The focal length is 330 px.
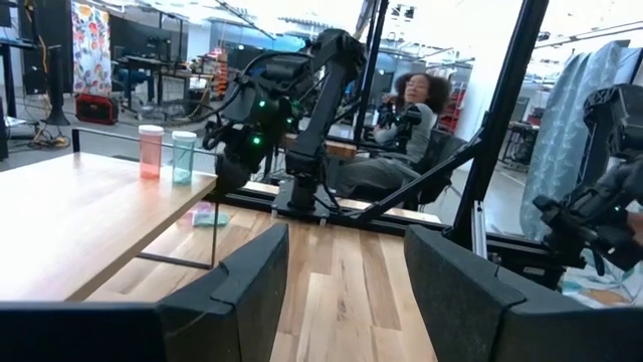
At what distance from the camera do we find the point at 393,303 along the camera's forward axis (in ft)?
1.62

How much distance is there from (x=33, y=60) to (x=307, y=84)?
4.31 metres

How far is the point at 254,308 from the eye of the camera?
0.07 meters

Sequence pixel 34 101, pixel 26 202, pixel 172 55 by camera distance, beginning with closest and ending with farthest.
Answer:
pixel 26 202 → pixel 34 101 → pixel 172 55

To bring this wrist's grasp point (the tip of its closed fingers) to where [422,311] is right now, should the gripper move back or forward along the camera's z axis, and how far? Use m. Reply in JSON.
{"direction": "back", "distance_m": 0.018}

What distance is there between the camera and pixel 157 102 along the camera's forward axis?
15.548ft

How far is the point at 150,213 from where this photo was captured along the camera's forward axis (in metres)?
0.33

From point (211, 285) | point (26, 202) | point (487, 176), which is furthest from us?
point (487, 176)

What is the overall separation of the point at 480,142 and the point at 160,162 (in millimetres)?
586

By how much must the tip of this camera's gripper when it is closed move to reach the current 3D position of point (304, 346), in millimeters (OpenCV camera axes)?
(-32, 175, 277)

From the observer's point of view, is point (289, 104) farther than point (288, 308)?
Yes

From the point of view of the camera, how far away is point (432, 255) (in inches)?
3.33

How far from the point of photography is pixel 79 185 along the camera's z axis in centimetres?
35.3

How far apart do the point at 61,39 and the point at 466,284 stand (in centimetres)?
485.9

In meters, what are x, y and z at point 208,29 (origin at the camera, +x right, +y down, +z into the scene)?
(-1.648, -2.202, 4.627)

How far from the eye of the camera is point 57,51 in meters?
3.52

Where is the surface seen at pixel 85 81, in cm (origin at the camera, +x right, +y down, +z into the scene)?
(-325.3, -139.0, 440.3)

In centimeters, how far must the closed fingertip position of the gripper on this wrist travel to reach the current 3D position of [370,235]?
61.9

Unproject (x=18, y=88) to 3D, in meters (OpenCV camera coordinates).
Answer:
(-3.202, -0.992, 3.382)

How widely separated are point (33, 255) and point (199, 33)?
16.983 ft

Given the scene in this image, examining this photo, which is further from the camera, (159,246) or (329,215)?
(329,215)

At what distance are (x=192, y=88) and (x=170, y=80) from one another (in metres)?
0.32

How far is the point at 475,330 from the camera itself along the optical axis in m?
0.07

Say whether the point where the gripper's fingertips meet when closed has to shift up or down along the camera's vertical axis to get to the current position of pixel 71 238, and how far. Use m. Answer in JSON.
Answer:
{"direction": "down", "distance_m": 0.026}

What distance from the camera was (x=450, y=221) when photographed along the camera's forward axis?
85.1 cm

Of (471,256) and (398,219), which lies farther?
(398,219)

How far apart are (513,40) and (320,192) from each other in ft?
1.66
